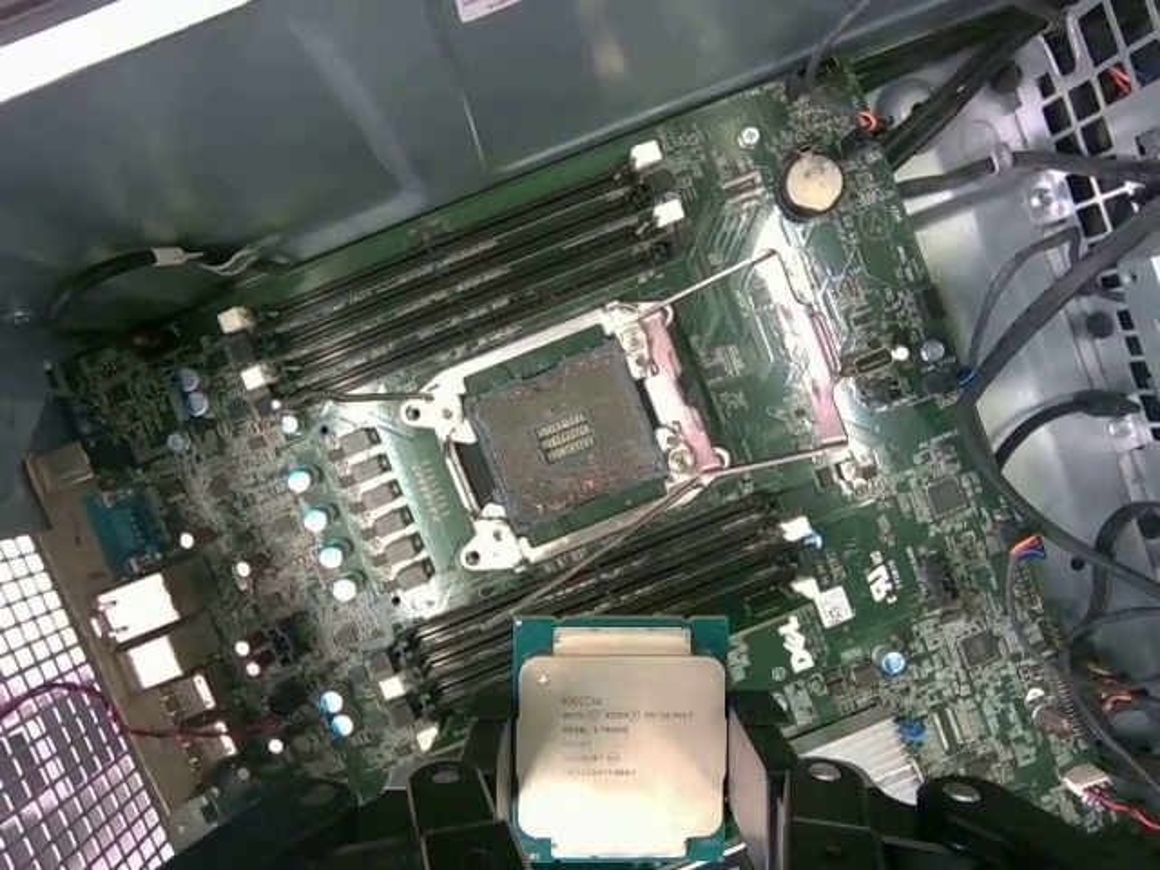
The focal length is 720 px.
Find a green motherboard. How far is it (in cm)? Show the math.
Location: (751, 435)
Edge pixels: (159, 699), (960, 444)
Apparent size = sqrt((960 - 159)^2 + (699 - 444)^2) = 841 px
Physical size ≈ 30.2 cm
Depth = focal length * physical size / apparent size = 720 * 30.2 / 841 = 25.9 cm
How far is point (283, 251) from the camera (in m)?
0.250
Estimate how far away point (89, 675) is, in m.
0.223
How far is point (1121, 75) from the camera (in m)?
0.229
